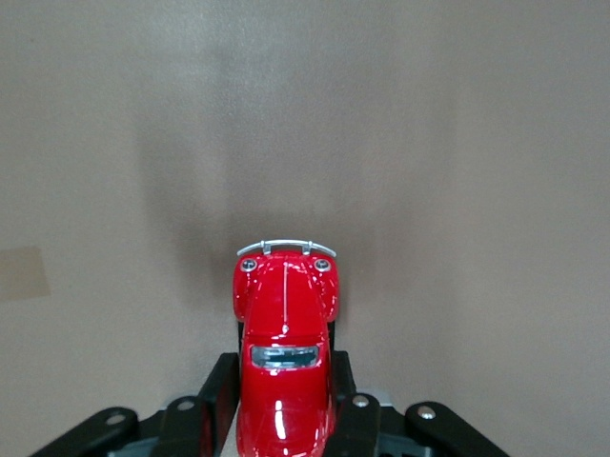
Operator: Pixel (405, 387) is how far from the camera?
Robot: 185 mm.
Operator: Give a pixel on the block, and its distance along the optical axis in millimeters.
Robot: I don't see the block anywhere in the frame.
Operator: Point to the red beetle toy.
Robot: (284, 357)
